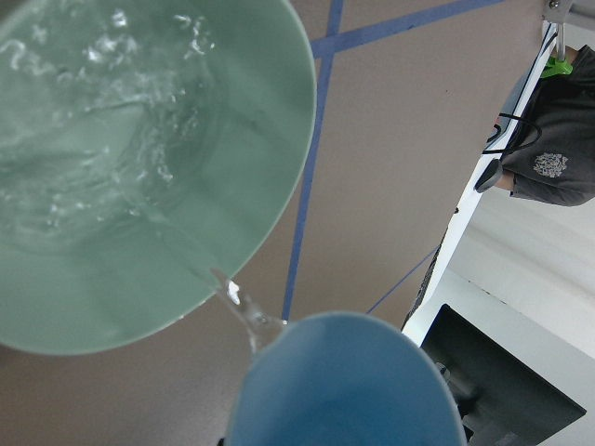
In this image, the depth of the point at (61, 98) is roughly 12.9 centimetres.
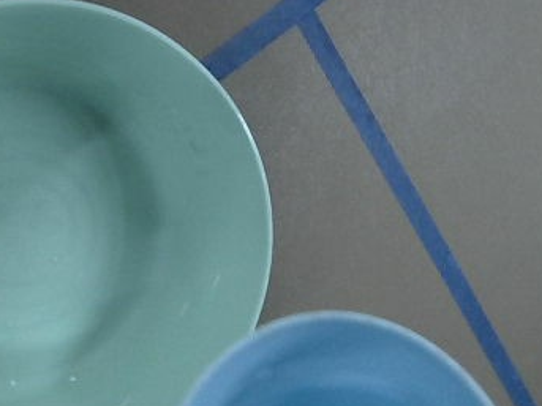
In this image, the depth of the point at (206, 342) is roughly 21.1 centimetres.
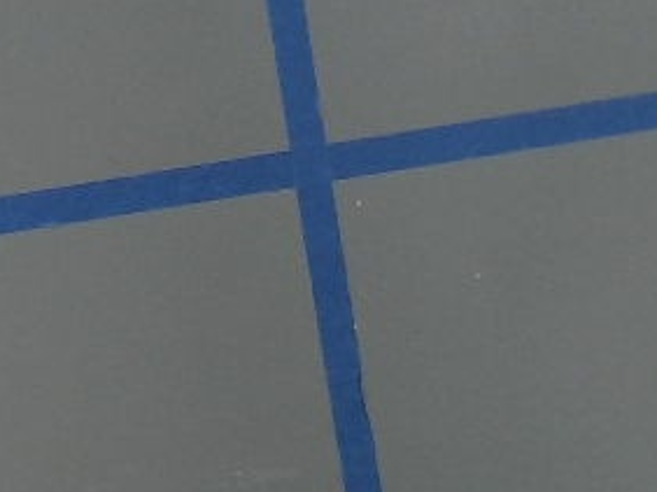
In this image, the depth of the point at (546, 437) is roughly 30.4 centimetres.
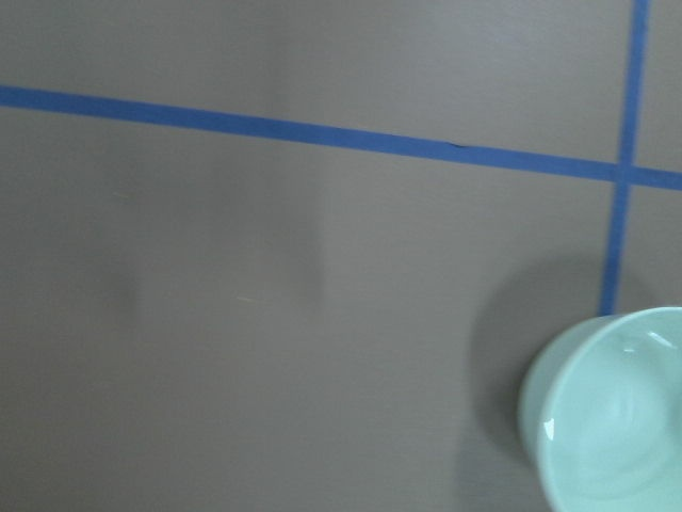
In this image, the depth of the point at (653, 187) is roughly 27.7 centimetres.
